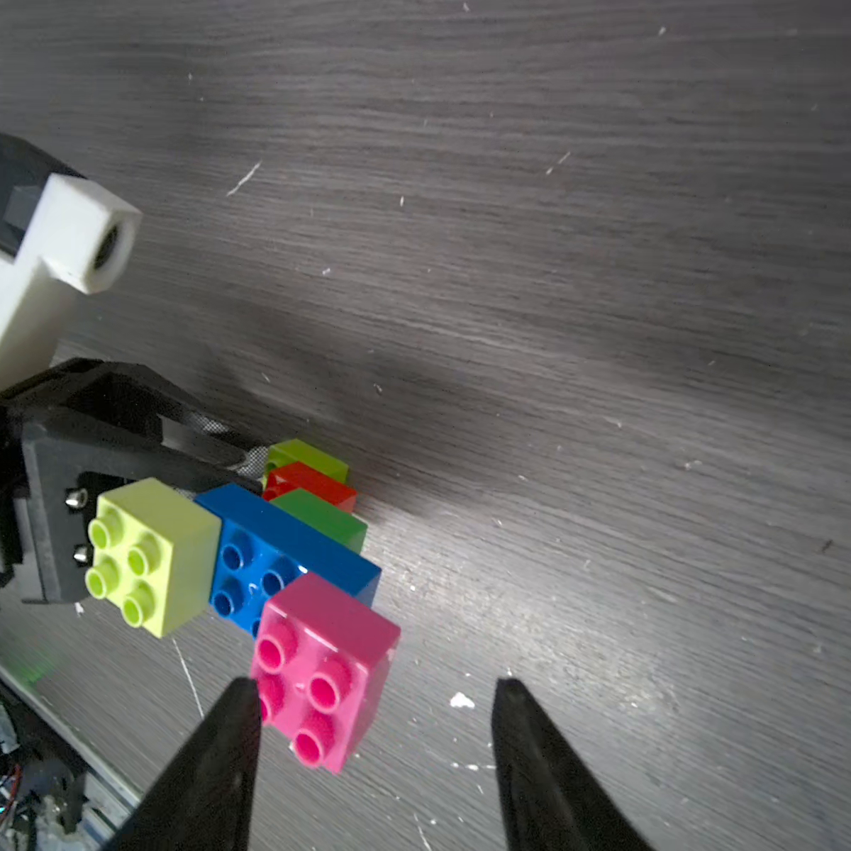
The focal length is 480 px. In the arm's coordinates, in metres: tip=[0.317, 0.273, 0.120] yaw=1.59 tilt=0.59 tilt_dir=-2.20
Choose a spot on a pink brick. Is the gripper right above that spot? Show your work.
Pink brick: pixel (323, 642)
Where the gripper would land: (517, 538)
Gap right in the picture ≈ -0.024 m
Gap up in the picture ≈ 0.000 m
Picture right, in the arm's axes = (cos(yaw), sin(yaw)) = (cos(1.59), sin(1.59)) = (-0.019, 1.000)
Picture up, in the arm's axes = (-sin(yaw), cos(yaw)) = (-1.000, -0.019)
Move = gap right × picture right + gap up × picture up = -0.024 × (-0.019, 1.000) + 0.000 × (-1.000, -0.019) = (0.000, -0.024) m
Goal = tip + move = (0.317, 0.273) + (0.000, -0.024) = (0.317, 0.249) m
Length of the move = √(0.000² + (-0.024)²) = 0.024 m
Lined up (within 0.02 m)? 0.024 ≥ 0.02, so no
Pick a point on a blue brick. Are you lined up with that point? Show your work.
Blue brick: pixel (271, 547)
Where the gripper would land: (517, 538)
Gap right in the picture ≈ -0.055 m
Gap up in the picture ≈ 0.012 m
Picture right, in the arm's axes = (cos(yaw), sin(yaw)) = (cos(1.59), sin(1.59)) = (-0.019, 1.000)
Picture up, in the arm's axes = (-sin(yaw), cos(yaw)) = (-1.000, -0.019)
Move = gap right × picture right + gap up × picture up = -0.055 × (-0.019, 1.000) + 0.012 × (-1.000, -0.019) = (-0.011, -0.055) m
Goal = tip + move = (0.317, 0.273) + (-0.011, -0.055) = (0.306, 0.218) m
Length of the move = √((-0.011)² + (-0.055)²) = 0.056 m
Lined up (within 0.02 m)? 0.056 ≥ 0.02, so no
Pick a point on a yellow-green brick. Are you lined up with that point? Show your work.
Yellow-green brick: pixel (153, 536)
Where the gripper would land: (517, 538)
Gap right in the picture ≈ -0.079 m
Gap up in the picture ≈ 0.018 m
Picture right, in the arm's axes = (cos(yaw), sin(yaw)) = (cos(1.59), sin(1.59)) = (-0.019, 1.000)
Picture up, in the arm's axes = (-sin(yaw), cos(yaw)) = (-1.000, -0.019)
Move = gap right × picture right + gap up × picture up = -0.079 × (-0.019, 1.000) + 0.018 × (-1.000, -0.019) = (-0.016, -0.079) m
Goal = tip + move = (0.317, 0.273) + (-0.016, -0.079) = (0.301, 0.194) m
Length of the move = √((-0.016)² + (-0.079)²) = 0.081 m
Lined up (within 0.02 m)? 0.081 ≥ 0.02, so no
